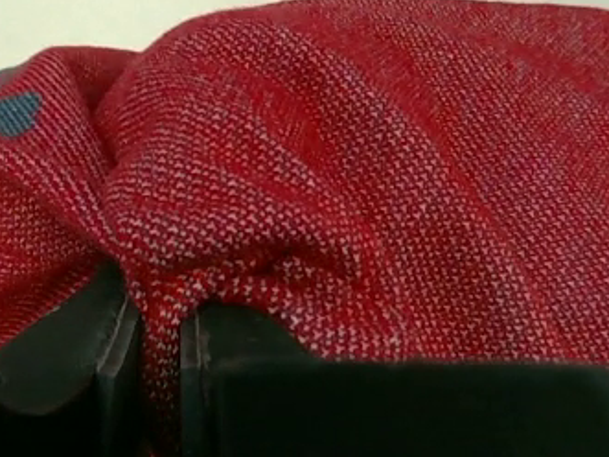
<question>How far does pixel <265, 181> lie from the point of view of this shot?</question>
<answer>I'd say 11.7 cm.</answer>
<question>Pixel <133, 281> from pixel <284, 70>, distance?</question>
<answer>My estimate is 5.8 cm.</answer>
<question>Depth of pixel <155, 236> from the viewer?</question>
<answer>Its depth is about 10.2 cm.</answer>
